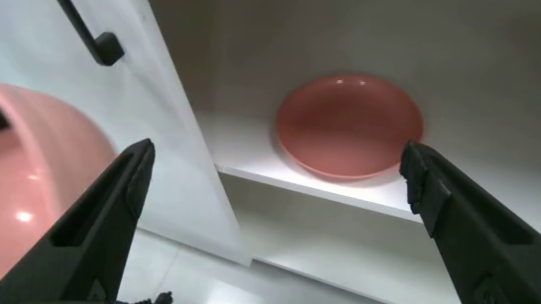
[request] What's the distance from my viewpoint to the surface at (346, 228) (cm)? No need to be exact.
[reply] About 62 cm.
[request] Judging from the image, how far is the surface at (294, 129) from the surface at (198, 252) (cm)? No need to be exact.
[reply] About 49 cm.
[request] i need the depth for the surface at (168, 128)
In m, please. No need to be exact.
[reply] About 0.32 m.
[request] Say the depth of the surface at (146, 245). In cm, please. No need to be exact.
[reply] About 77 cm.
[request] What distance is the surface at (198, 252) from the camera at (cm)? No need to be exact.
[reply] About 75 cm.
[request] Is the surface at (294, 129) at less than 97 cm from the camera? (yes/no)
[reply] Yes.
